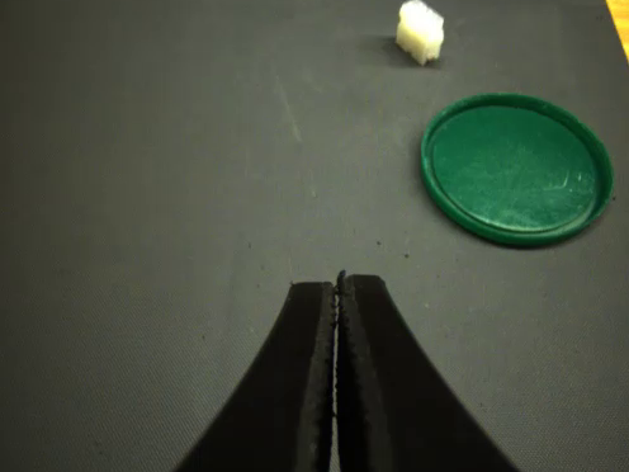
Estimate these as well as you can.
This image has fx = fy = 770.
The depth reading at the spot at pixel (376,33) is 38 cm.
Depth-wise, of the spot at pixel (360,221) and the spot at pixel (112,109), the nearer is the spot at pixel (360,221).
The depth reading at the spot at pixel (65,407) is 27 cm.
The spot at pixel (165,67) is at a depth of 37 cm.
